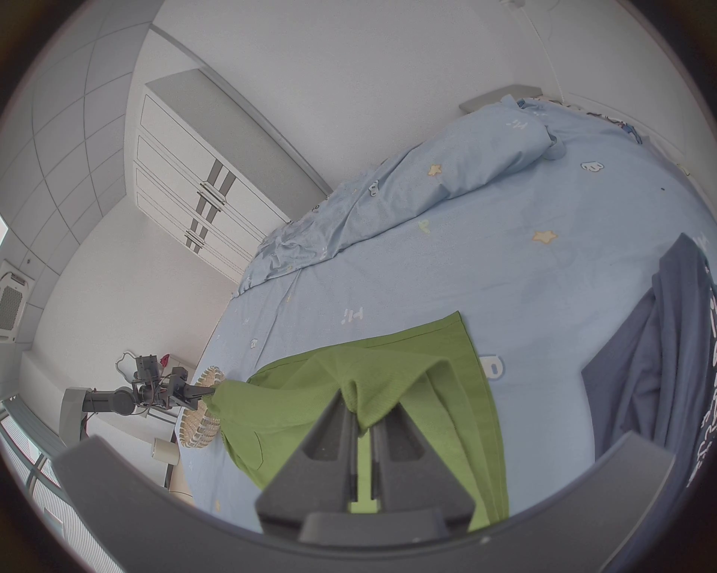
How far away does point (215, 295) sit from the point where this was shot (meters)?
2.485 meters
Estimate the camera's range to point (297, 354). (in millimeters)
385 millimeters
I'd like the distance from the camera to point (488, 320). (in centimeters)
20.0 centimeters
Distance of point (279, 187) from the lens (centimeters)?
120.4 centimeters
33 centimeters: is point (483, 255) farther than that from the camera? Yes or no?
No
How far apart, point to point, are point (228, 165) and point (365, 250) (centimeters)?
116.0 centimeters
